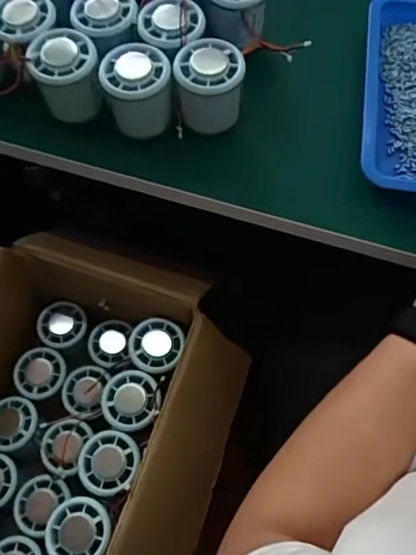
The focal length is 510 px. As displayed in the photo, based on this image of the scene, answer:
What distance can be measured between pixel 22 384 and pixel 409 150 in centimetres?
45.6

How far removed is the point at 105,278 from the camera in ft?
1.643

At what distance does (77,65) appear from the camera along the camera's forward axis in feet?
1.373

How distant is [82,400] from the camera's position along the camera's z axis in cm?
55.2

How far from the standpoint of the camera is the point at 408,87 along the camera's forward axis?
0.467 metres

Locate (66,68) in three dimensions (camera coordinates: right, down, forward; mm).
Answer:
(-115, -170, 415)

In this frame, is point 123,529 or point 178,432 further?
point 178,432

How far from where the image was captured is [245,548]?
28.9cm

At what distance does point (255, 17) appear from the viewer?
0.456 m

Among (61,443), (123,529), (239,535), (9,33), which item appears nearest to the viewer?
(239,535)

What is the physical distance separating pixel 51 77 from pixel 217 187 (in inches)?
6.74

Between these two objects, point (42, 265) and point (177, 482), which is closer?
point (177, 482)

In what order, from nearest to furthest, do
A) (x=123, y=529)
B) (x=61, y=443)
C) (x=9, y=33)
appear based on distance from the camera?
(x=123, y=529), (x=9, y=33), (x=61, y=443)

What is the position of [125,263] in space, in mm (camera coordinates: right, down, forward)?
(-85, -15, 523)

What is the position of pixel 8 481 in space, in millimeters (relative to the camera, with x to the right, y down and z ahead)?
(-206, 211, 523)

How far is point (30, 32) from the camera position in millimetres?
431

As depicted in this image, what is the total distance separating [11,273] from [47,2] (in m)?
0.257

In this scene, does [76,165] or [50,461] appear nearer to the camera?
[76,165]

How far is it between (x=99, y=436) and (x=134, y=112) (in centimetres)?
30.0

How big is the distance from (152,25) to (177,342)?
0.963ft

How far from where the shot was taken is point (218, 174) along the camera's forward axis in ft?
1.561

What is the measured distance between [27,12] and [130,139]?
0.136 meters

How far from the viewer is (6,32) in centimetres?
42.9
